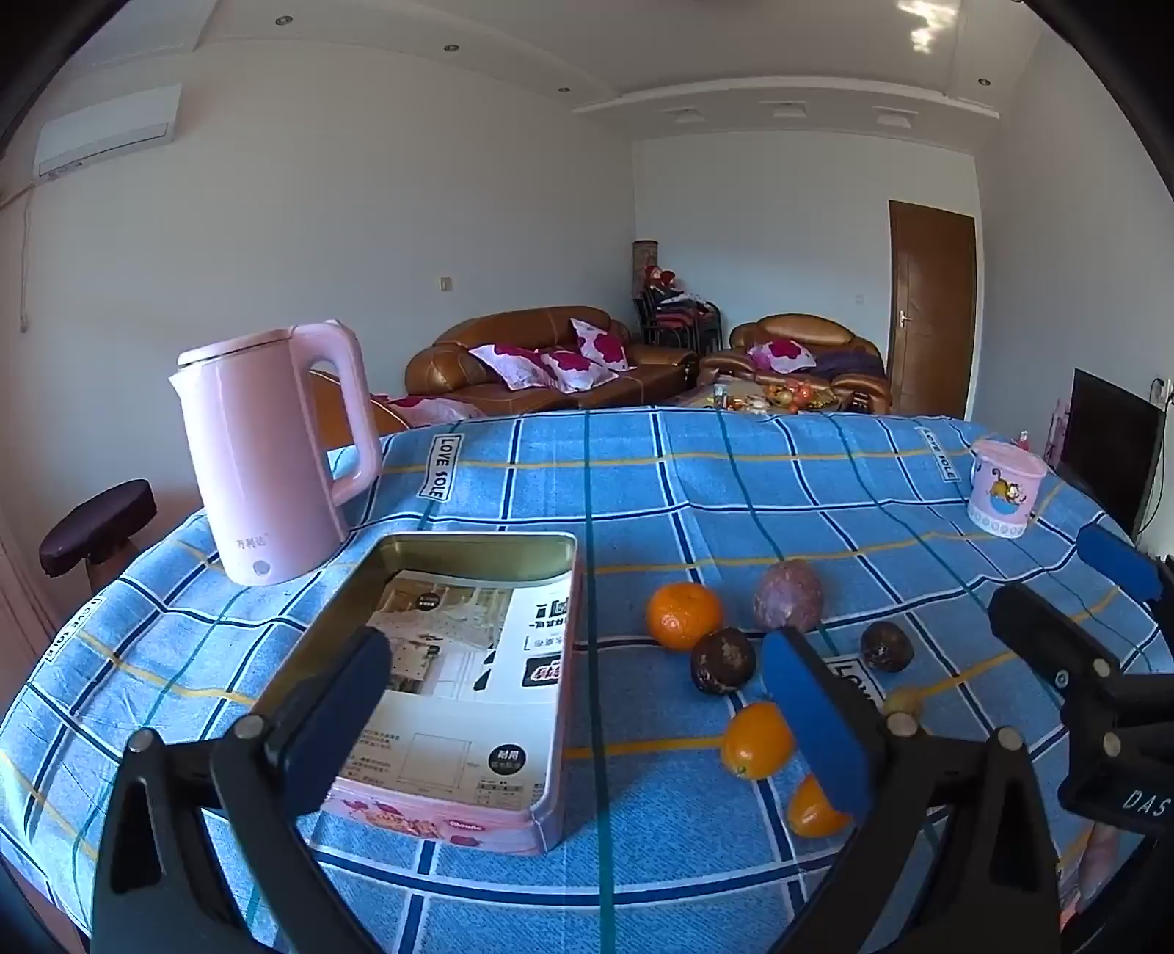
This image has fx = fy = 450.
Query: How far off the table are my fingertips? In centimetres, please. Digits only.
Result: 11.1
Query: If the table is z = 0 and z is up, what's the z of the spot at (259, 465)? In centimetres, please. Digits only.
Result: 9.9
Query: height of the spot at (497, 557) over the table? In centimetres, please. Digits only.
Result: 2.2
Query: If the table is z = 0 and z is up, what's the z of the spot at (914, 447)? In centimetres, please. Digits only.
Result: 3.5
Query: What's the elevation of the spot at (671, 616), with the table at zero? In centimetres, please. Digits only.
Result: 2.6
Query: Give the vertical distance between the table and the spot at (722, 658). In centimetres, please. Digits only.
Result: 2.1
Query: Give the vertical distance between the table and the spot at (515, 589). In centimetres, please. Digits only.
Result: 0.0
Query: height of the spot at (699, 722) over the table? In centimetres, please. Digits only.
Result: 0.0
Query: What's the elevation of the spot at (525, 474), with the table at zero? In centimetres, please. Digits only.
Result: 1.6
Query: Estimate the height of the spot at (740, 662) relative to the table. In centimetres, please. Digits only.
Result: 1.6
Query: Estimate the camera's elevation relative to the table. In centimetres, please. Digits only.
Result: 20.2
